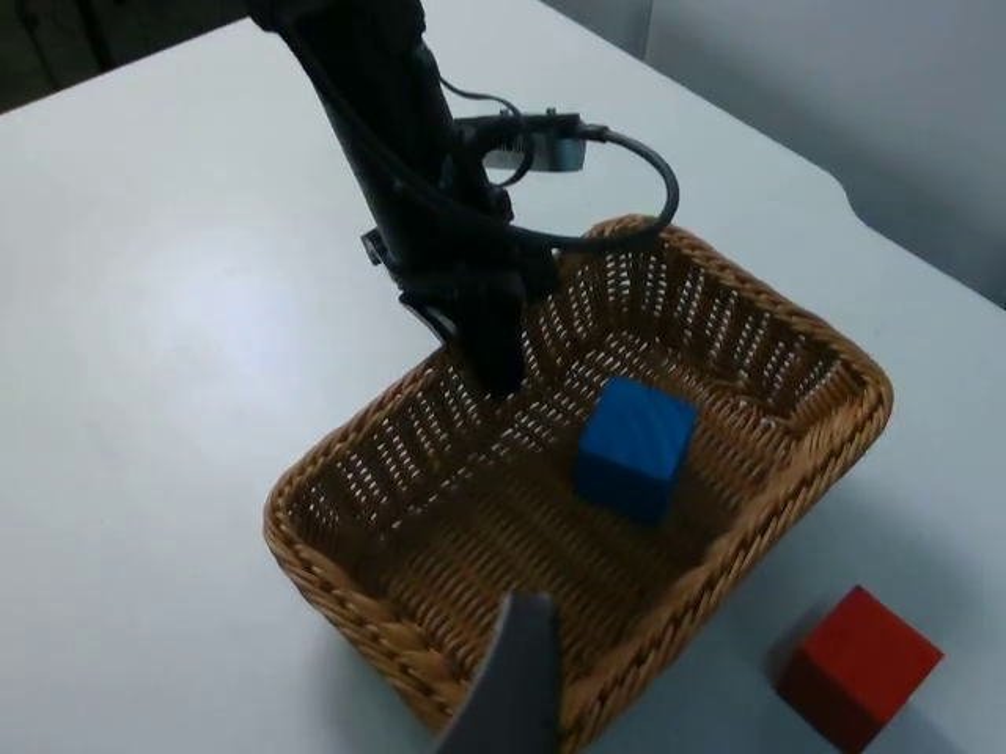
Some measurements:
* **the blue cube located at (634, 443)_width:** 2.0 inches
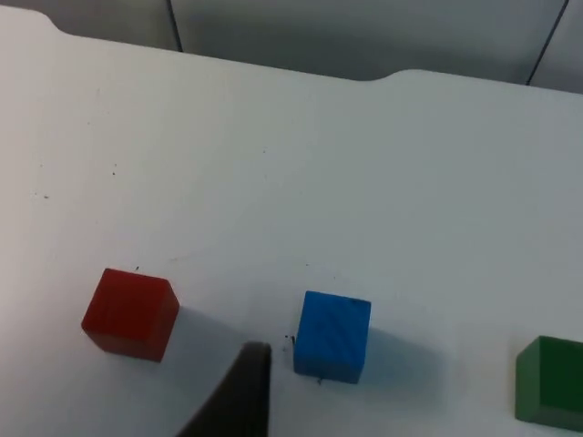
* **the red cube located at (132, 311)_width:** 2.6 inches
